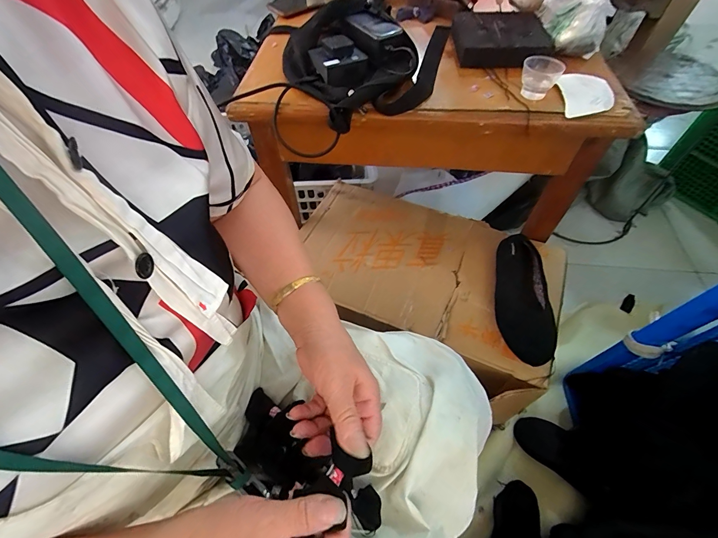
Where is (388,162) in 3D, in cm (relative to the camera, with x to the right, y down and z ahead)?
(5.0, -18.4, 59.0)

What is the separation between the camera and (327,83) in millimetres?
524

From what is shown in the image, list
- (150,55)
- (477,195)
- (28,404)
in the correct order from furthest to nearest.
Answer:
(477,195) → (150,55) → (28,404)

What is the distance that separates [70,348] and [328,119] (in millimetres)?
427

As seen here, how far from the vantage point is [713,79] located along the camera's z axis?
0.824 meters

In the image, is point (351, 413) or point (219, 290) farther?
point (351, 413)

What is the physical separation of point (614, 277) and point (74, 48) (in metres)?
1.234

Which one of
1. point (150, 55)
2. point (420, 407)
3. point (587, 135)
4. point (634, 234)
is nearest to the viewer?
point (150, 55)

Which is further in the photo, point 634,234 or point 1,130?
point 634,234

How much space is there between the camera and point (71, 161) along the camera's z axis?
16.0 cm

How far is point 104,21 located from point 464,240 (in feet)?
2.114

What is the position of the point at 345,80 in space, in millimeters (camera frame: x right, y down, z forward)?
(-20, -283, 511)

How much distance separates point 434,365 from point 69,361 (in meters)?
0.369

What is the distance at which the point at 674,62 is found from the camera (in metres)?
0.819

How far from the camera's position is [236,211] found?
0.348 m

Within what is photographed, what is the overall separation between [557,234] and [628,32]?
102.1cm

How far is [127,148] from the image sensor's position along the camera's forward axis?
0.636ft

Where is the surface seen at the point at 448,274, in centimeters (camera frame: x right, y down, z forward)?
(17.5, 1.2, 66.4)

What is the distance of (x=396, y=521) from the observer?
38.7cm

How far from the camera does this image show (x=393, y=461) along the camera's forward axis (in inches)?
14.79

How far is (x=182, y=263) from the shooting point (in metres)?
0.221

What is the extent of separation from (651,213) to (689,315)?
0.817 metres

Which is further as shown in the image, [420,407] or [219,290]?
[420,407]
